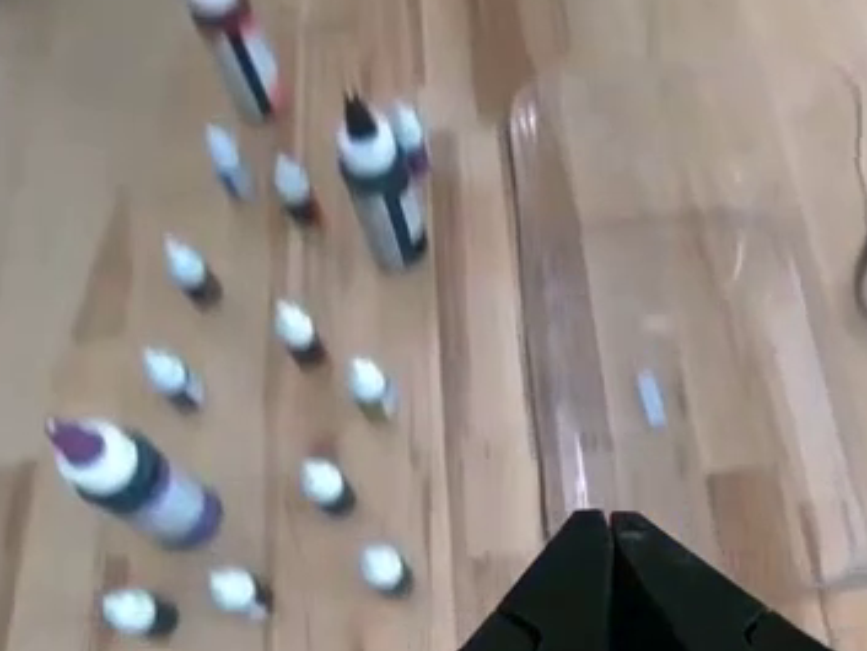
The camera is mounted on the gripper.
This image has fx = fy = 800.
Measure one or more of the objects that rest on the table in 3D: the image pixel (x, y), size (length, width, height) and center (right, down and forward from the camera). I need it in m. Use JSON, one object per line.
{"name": "purple glue bottle", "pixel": [116, 470], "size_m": [0.032, 0.031, 0.107], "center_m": [-0.125, 0.078, 0.370]}
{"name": "small white-capped bottle", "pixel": [128, 610], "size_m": [0.019, 0.018, 0.036], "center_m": [-0.136, 0.136, 0.380]}
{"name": "small white-capped bottle", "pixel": [232, 588], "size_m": [0.019, 0.019, 0.036], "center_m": [-0.090, 0.126, 0.378]}
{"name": "small white-capped bottle", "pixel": [381, 568], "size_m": [0.020, 0.020, 0.031], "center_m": [-0.022, 0.117, 0.375]}
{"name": "small white-capped bottle", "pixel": [325, 485], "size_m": [0.017, 0.017, 0.041], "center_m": [-0.050, 0.082, 0.394]}
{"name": "small white-capped bottle", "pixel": [369, 386], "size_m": [0.020, 0.017, 0.039], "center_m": [-0.030, 0.036, 0.418]}
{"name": "small white-capped bottle", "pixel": [165, 372], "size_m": [0.019, 0.017, 0.041], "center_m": [-0.131, 0.031, 0.436]}
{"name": "black-tipped glue bottle", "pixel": [389, 205], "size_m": [0.032, 0.030, 0.100], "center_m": [-0.024, -0.066, 0.439]}
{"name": "small white-capped bottle", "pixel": [293, 325], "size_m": [0.023, 0.018, 0.035], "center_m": [-0.071, 0.008, 0.443]}
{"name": "small white-capped bottle", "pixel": [187, 268], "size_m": [0.027, 0.018, 0.032], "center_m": [-0.136, -0.027, 0.476]}
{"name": "small white-capped bottle", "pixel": [291, 183], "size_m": [0.019, 0.018, 0.039], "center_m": [-0.077, -0.075, 0.489]}
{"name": "small white-capped bottle", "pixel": [229, 165], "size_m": [0.019, 0.015, 0.038], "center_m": [-0.120, -0.094, 0.508]}

